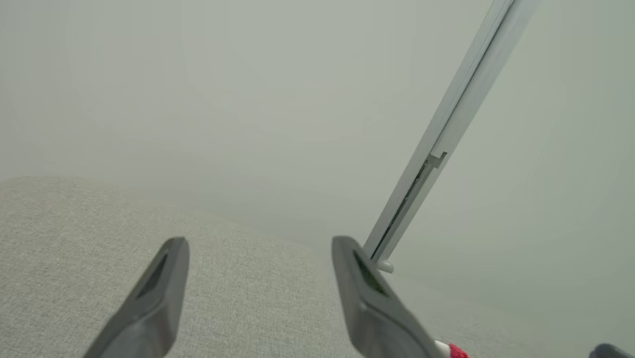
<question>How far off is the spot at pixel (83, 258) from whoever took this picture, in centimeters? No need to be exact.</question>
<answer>27 cm</answer>
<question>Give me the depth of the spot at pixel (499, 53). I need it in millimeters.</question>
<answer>717 mm</answer>
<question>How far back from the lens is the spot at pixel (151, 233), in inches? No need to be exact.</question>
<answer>14 in</answer>
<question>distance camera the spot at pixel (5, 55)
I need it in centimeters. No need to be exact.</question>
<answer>64 cm</answer>
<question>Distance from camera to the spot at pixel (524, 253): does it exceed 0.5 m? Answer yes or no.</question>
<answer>Yes</answer>
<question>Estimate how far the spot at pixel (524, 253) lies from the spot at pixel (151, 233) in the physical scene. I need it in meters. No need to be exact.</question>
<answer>0.80 m</answer>
